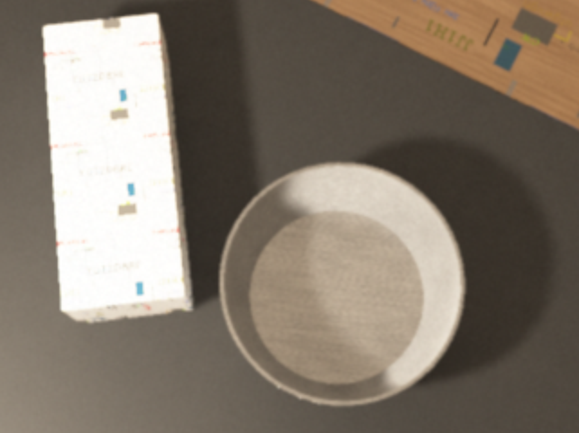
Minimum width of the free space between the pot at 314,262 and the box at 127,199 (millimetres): 23
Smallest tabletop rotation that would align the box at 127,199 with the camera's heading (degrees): 9
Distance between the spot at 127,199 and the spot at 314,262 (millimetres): 140
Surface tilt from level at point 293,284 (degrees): 0
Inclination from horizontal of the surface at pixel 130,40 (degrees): 0
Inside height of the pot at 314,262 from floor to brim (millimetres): 62
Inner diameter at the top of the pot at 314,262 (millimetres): 150
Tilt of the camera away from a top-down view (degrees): 13
